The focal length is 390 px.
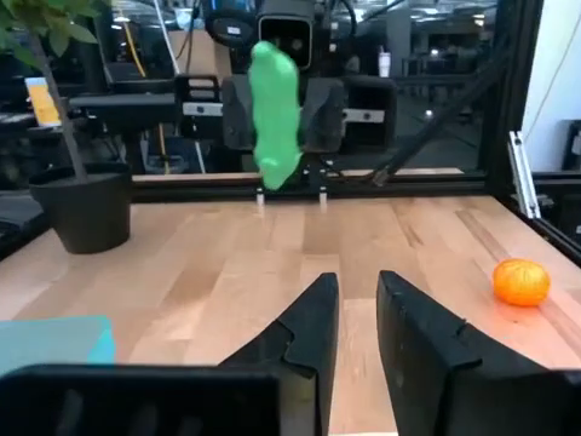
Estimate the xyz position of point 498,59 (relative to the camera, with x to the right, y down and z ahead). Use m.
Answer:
(0.325, -0.247, 0.586)

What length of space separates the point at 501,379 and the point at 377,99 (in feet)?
1.05

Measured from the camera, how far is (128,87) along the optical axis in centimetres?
111.2

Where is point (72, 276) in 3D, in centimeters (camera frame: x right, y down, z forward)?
(-25.5, 6.9, 47.9)

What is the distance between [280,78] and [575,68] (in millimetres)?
3856

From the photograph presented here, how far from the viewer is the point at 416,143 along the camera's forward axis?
2.144ft

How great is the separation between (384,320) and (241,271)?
39.0cm

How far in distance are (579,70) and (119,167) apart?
3797mm

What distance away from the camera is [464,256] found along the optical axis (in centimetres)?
47.3

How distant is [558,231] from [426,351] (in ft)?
1.88

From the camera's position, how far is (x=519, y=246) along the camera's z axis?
49.0 cm

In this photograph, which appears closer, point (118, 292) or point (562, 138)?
point (118, 292)

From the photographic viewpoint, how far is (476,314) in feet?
1.20

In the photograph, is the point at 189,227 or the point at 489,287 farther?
the point at 189,227

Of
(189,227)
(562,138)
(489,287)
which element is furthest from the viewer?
(562,138)

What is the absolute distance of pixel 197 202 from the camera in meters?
0.70

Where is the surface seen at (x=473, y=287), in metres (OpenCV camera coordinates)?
(0.199, 0.076, 0.408)

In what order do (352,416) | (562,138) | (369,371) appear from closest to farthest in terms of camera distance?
(352,416) < (369,371) < (562,138)

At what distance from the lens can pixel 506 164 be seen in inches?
25.45

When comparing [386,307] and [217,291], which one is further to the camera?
[217,291]

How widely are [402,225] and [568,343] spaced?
0.28 meters

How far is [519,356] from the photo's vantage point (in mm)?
58

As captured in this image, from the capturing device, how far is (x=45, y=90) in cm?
194.3
